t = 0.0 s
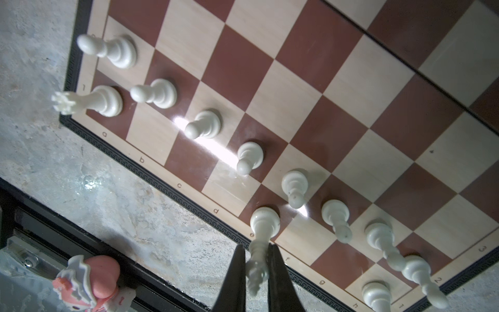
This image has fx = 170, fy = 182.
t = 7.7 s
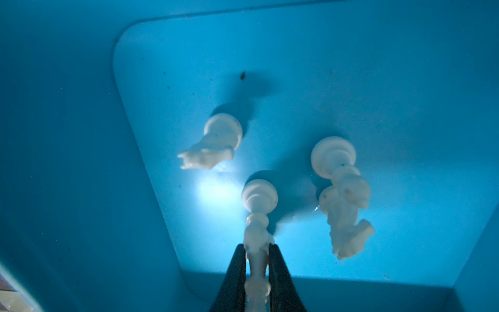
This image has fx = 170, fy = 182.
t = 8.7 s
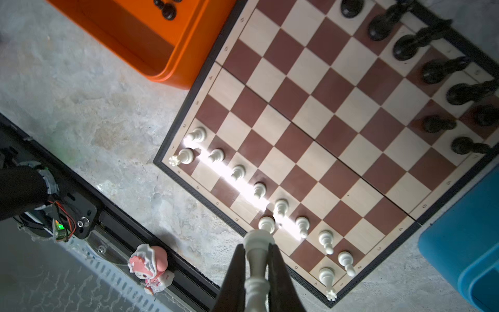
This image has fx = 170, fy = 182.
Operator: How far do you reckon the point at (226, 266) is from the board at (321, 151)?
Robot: 0.202 meters
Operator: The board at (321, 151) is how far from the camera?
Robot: 0.190 meters
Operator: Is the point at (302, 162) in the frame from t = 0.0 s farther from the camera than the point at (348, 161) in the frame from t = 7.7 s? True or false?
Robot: true
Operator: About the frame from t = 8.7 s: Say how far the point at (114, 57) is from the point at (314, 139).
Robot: 0.266 meters
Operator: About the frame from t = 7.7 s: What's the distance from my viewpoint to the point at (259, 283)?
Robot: 0.078 meters
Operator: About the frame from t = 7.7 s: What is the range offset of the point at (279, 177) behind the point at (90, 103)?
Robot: 0.026 meters
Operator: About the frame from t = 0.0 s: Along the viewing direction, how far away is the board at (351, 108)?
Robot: 0.094 meters
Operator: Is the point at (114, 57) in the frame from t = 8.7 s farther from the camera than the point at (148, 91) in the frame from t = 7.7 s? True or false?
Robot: true
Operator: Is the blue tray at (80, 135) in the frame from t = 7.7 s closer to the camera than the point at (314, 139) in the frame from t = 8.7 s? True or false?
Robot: true
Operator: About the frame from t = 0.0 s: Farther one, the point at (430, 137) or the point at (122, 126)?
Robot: the point at (122, 126)
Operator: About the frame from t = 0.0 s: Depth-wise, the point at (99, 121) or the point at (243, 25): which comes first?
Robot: the point at (243, 25)
